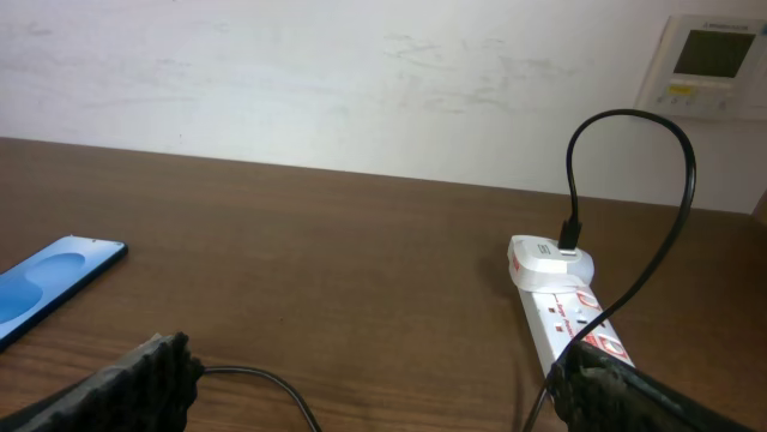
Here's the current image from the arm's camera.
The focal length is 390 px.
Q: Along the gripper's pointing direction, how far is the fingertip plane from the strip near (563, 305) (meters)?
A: 0.21 m
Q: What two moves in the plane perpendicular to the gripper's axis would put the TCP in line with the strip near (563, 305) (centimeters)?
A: Right: 16 cm, then down: 14 cm
